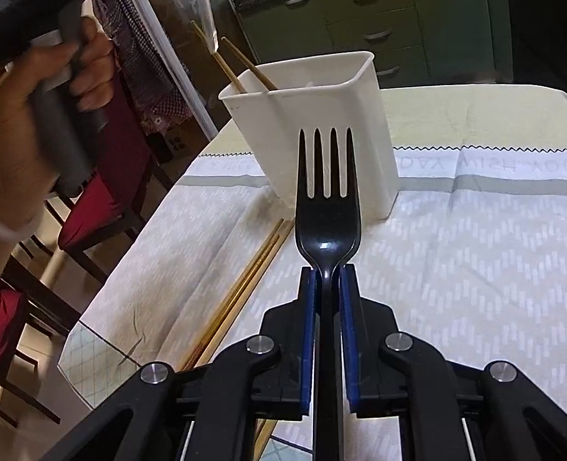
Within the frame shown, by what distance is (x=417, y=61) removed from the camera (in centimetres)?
153.6

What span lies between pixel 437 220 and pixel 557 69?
1071 millimetres

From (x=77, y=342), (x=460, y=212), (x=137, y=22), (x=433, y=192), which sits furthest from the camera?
(x=137, y=22)

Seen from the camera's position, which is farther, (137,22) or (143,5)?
(137,22)

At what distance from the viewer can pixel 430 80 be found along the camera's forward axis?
5.293 ft

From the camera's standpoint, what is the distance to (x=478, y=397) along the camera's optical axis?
0.061m

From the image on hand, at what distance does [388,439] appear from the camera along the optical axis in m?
0.201

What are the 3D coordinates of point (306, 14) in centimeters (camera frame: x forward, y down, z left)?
(144.3, -107.5, -9.1)

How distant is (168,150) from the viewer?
7.635 feet

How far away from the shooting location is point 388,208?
0.322 m

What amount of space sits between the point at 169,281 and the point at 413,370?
376 mm

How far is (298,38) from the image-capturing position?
61.16 inches

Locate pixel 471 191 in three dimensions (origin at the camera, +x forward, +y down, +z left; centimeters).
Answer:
(30.5, -3.7, -19.1)

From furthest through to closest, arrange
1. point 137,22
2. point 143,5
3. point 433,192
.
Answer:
point 137,22, point 143,5, point 433,192

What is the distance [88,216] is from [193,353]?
1.224 m

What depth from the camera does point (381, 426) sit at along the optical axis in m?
0.209

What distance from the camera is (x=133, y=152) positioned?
4.279 feet

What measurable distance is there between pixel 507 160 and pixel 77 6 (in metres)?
0.420

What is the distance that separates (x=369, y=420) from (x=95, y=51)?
0.312 metres

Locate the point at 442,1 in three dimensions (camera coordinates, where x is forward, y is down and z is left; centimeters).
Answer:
(123.8, -111.1, -75.4)

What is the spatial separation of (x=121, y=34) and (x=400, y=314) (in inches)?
53.46

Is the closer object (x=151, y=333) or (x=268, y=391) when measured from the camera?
(x=268, y=391)

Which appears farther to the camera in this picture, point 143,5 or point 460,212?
point 143,5
